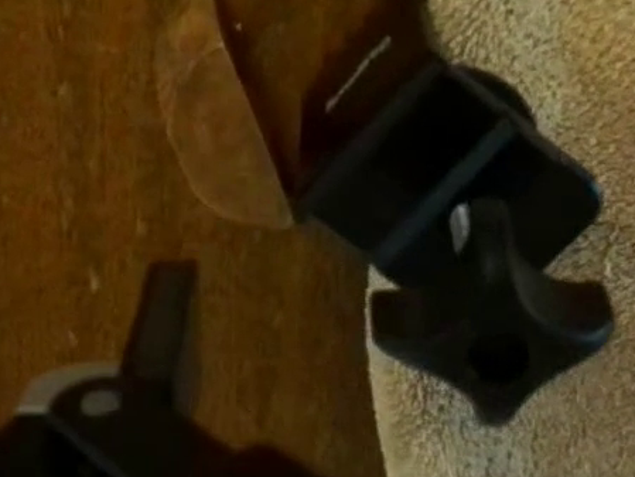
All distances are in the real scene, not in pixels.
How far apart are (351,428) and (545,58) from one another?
139 mm

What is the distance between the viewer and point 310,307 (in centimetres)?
31.9

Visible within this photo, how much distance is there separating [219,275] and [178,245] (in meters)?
0.016

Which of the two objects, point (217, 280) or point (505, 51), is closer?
point (505, 51)

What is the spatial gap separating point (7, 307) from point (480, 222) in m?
0.168

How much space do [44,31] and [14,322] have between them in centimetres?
9.6

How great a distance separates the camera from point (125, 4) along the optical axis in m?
0.270

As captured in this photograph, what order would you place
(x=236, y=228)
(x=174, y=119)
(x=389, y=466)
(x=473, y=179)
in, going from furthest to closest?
(x=389, y=466) > (x=236, y=228) > (x=174, y=119) > (x=473, y=179)

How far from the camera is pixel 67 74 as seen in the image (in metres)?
0.280

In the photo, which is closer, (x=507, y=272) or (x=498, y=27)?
(x=507, y=272)

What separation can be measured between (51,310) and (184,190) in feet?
0.197

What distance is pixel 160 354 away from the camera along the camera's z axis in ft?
0.419

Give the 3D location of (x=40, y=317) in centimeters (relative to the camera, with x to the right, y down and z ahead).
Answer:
(-8.5, 2.4, 32.0)

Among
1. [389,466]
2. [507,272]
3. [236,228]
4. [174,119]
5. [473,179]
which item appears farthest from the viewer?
[389,466]

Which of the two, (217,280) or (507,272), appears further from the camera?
(217,280)

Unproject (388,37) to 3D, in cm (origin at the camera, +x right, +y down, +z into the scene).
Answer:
(1.8, -5.2, 26.5)

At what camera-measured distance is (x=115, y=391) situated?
0.384 feet

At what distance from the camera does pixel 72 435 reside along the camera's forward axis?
0.362ft

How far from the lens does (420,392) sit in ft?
1.067

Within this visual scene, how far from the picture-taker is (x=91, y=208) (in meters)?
0.301

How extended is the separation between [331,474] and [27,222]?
0.132 metres

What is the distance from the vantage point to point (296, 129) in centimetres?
28.4

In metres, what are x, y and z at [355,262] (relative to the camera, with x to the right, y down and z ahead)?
(0.011, 0.007, 0.312)
